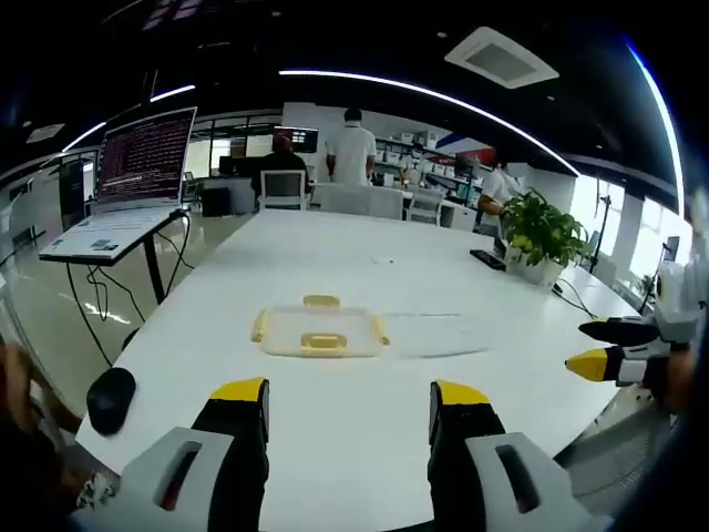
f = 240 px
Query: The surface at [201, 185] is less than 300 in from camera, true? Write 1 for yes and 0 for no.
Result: 1
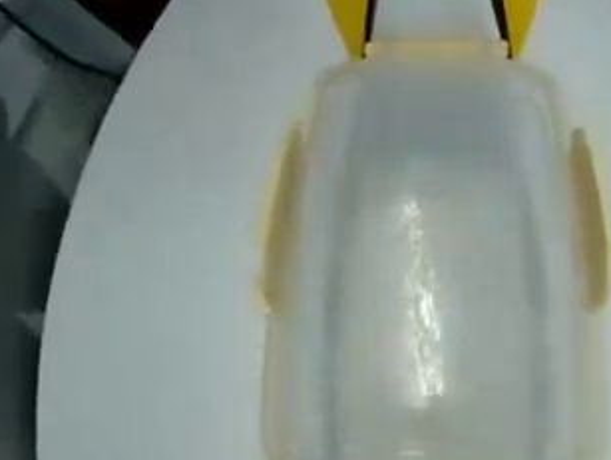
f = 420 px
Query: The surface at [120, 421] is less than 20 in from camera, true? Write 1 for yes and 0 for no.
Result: 1
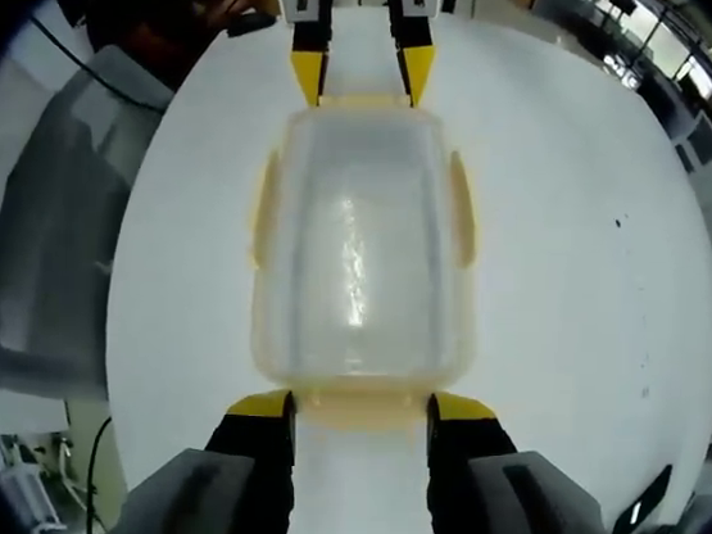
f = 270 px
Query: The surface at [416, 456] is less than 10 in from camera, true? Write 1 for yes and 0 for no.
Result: 1
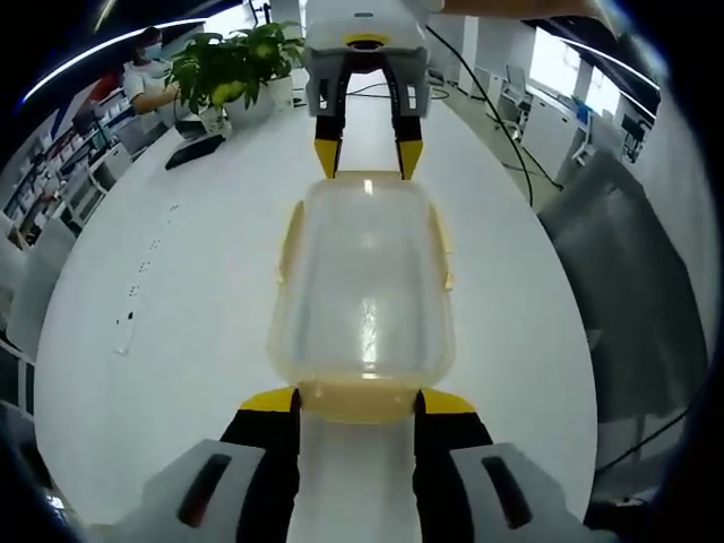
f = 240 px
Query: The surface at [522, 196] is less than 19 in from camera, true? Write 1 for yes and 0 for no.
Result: 1
